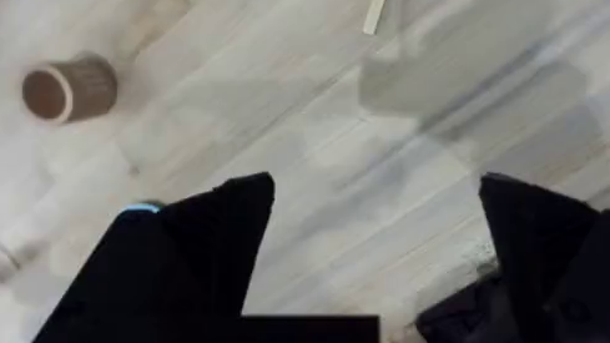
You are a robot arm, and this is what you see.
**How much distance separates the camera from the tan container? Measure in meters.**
0.409m

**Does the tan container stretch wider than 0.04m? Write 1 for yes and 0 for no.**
1

